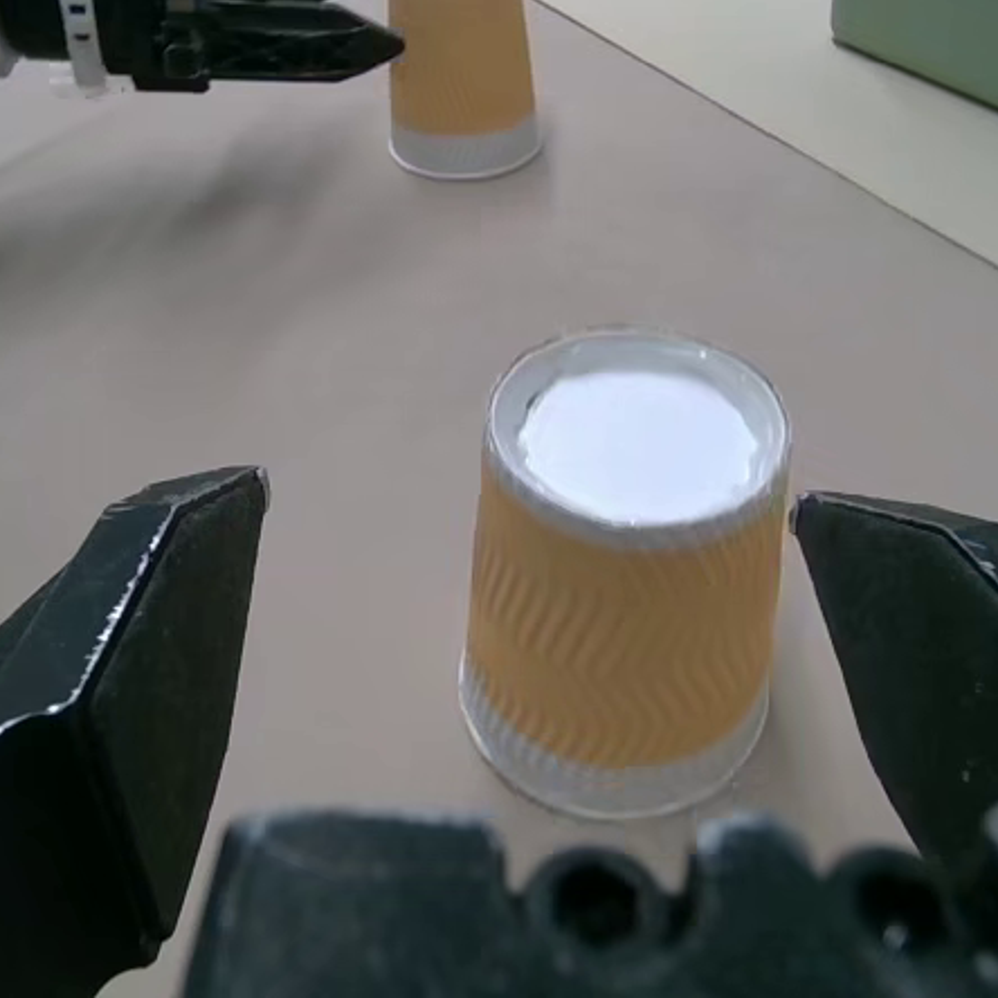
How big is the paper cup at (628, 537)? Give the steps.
Real size ~ 9.9 cm
Edges: (602, 814), (648, 333)
Size in the image = sqrt((648 - 602)**2 + (814 - 333)**2) = 483 px
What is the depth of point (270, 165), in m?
0.412
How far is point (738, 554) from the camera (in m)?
0.147
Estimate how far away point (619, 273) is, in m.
0.332
